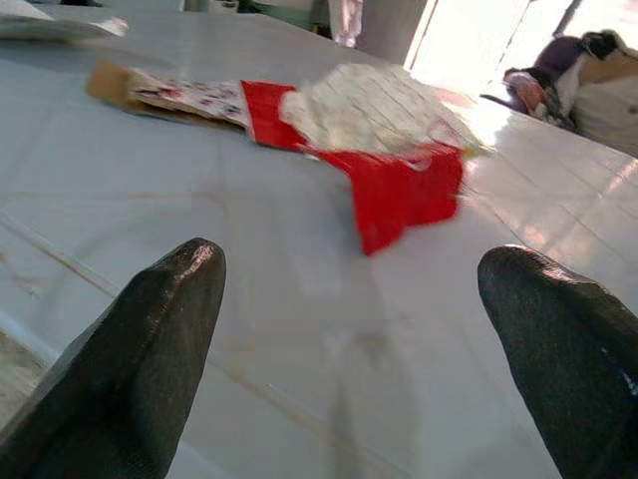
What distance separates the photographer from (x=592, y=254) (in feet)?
0.970

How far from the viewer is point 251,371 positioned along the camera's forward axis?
0.464 feet

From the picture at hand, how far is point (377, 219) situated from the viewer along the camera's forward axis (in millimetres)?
220

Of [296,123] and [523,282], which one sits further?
[296,123]

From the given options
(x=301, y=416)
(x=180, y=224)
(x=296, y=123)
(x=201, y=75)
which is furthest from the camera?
(x=201, y=75)

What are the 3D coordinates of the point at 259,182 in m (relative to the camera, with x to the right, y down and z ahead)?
(-0.035, -0.031, 0.247)

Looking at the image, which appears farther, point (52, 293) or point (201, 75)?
point (201, 75)

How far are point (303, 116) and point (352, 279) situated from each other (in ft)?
0.523

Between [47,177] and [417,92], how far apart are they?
24.2cm

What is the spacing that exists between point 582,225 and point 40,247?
14.86 inches

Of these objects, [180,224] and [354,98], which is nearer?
[180,224]

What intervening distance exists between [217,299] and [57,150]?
17.6 cm

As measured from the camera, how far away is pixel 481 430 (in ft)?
0.477

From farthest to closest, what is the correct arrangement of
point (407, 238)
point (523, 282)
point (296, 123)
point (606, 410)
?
point (296, 123) → point (407, 238) → point (523, 282) → point (606, 410)

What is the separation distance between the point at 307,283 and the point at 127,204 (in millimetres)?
95

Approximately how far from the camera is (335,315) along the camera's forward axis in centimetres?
17.4

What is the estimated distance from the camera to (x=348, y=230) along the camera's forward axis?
229 mm

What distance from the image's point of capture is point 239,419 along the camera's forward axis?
0.416 ft

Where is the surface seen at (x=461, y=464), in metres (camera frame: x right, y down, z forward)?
(0.047, 0.076, 0.133)

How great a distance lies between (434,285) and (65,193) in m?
0.186

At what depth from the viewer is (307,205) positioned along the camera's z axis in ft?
0.786

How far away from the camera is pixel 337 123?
1.003 ft

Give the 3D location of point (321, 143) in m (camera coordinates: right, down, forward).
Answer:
(0.003, -0.066, 0.297)
